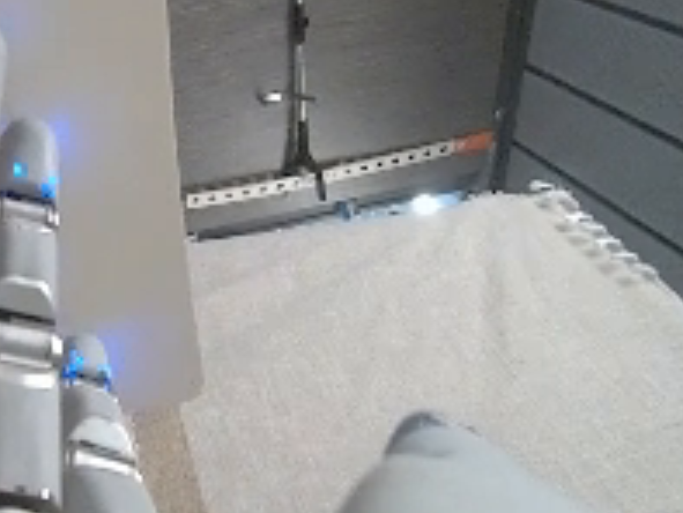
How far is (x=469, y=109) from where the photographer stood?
239.8 cm

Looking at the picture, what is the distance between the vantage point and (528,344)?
88.2 cm

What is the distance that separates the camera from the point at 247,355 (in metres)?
0.83

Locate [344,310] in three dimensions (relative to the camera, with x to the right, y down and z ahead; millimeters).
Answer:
(-4, 57, 909)

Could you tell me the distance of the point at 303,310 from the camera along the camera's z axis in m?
0.90

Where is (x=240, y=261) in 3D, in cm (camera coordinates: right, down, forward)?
(-12.7, 0.6, 97.2)

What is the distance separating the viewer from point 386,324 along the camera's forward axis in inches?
35.17

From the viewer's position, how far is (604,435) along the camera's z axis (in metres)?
0.79

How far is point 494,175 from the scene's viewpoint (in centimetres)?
251.8

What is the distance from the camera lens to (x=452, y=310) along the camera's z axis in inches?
36.32

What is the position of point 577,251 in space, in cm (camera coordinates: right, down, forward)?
(24.7, 0.0, 103.1)

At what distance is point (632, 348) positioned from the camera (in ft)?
2.92
